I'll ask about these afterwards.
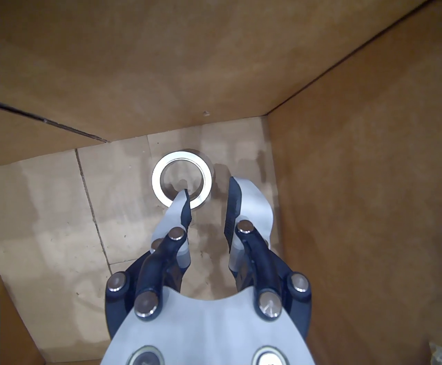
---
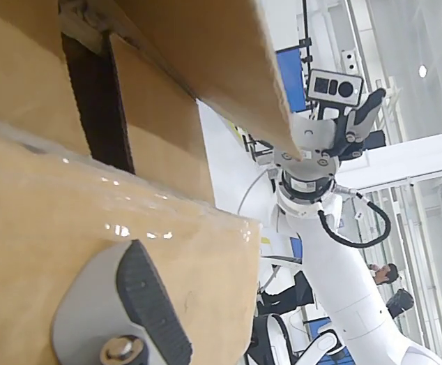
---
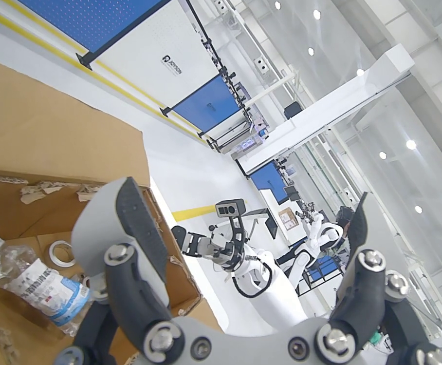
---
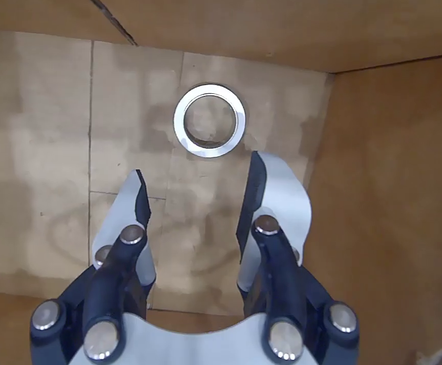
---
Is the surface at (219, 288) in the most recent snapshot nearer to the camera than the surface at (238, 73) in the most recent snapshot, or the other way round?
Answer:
Measured from the camera, the closer of the surface at (238, 73) in the most recent snapshot and the surface at (219, 288) in the most recent snapshot is the surface at (238, 73) in the most recent snapshot.
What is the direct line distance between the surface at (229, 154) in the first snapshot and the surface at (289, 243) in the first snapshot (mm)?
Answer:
The distance of the surface at (229, 154) in the first snapshot from the surface at (289, 243) in the first snapshot is about 105 millimeters.
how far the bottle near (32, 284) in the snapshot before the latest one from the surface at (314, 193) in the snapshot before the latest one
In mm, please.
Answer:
The distance separating the bottle near (32, 284) in the snapshot before the latest one and the surface at (314, 193) in the snapshot before the latest one is roughly 8650 millimeters.
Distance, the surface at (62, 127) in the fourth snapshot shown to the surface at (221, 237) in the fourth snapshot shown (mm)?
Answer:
The segment joining the surface at (62, 127) in the fourth snapshot shown and the surface at (221, 237) in the fourth snapshot shown has a length of 159 millimeters.
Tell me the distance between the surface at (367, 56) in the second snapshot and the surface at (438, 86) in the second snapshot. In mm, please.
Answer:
The actual distance between the surface at (367, 56) in the second snapshot and the surface at (438, 86) in the second snapshot is close to 1650 millimeters.
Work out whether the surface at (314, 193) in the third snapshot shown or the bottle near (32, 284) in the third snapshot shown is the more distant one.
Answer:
Of the surface at (314, 193) in the third snapshot shown and the bottle near (32, 284) in the third snapshot shown, the one with the larger depth is the surface at (314, 193) in the third snapshot shown.
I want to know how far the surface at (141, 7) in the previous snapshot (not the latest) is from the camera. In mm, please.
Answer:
The distance between the lens and the surface at (141, 7) in the previous snapshot (not the latest) is 2076 millimeters.
